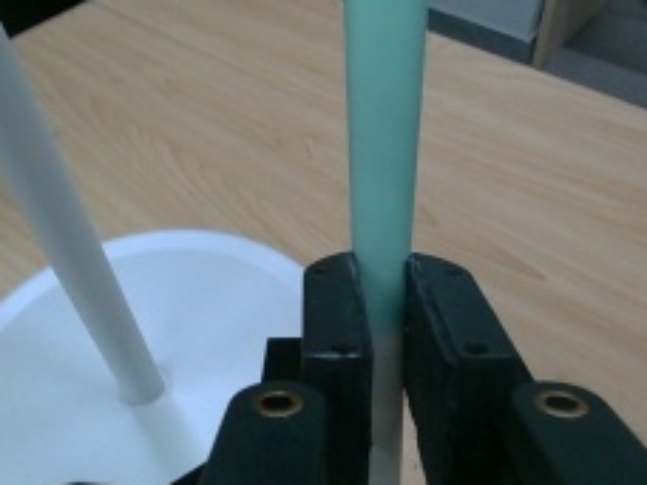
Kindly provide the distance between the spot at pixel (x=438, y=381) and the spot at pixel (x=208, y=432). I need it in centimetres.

21.9

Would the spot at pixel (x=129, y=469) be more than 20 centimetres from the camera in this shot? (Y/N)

Y

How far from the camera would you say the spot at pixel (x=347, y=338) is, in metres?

0.078

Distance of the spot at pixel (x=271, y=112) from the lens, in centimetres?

45.8

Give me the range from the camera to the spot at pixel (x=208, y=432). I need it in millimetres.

277

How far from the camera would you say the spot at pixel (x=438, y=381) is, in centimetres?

8.0

